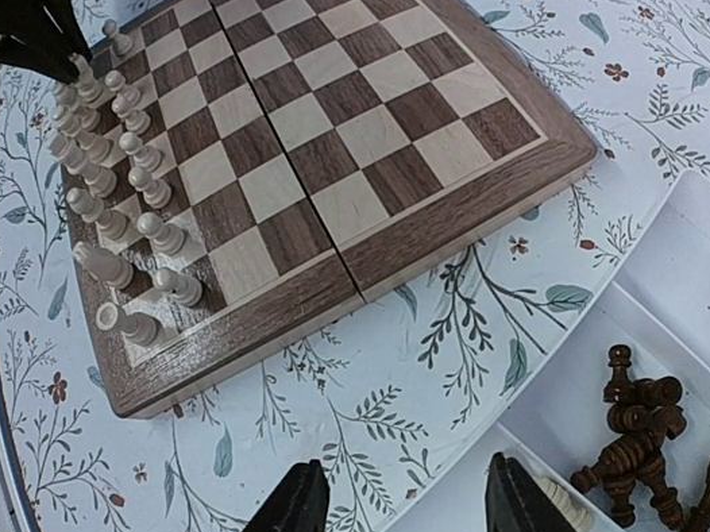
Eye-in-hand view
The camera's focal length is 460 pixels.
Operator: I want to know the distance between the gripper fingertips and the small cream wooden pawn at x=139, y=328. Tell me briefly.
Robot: 16.0 centimetres.
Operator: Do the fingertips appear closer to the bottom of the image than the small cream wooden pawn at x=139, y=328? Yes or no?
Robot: Yes.
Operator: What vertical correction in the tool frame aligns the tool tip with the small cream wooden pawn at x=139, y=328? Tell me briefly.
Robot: It's 3.1 centimetres down in the gripper's frame.
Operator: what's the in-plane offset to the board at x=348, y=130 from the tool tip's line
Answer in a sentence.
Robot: Move the gripper 2.6 centimetres to the left and 4.2 centimetres up.
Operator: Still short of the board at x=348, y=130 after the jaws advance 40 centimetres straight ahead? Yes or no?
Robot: No.
